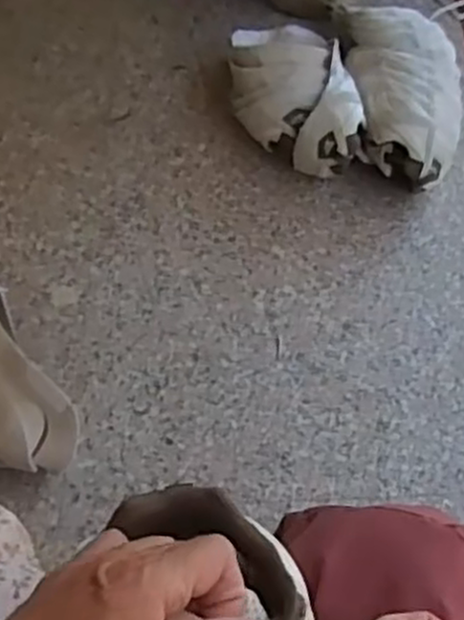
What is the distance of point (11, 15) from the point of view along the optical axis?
1.376 m

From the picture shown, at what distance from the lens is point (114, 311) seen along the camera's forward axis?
1001 mm

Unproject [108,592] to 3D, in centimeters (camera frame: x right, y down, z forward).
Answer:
(-4.5, 10.5, 28.9)

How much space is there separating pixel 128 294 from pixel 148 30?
1.906 ft

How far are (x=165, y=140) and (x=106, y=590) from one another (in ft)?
3.193

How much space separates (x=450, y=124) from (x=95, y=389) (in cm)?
63.0

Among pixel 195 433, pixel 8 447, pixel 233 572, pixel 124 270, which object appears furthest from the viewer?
pixel 124 270

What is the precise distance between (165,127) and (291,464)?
59.5 centimetres

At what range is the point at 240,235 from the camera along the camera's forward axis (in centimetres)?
107.9

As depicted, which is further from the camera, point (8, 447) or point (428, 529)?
point (8, 447)

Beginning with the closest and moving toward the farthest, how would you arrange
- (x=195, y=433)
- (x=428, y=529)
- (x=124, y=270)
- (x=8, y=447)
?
(x=428, y=529)
(x=8, y=447)
(x=195, y=433)
(x=124, y=270)

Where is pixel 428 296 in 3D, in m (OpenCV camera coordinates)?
(0.269, -0.018, 1.018)

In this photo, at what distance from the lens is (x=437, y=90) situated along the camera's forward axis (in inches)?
42.87

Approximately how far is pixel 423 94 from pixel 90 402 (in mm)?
624

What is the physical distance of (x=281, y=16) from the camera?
4.551 ft

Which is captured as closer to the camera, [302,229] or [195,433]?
[195,433]

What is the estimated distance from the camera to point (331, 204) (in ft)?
3.655

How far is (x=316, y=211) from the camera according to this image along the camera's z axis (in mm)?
1107

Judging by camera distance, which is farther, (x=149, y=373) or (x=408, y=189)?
(x=408, y=189)

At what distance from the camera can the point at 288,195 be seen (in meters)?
1.123

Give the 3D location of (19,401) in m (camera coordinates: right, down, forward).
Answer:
(-0.216, 0.094, 0.815)

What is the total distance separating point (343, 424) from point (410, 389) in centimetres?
10.0

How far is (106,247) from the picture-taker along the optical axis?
41.80 inches
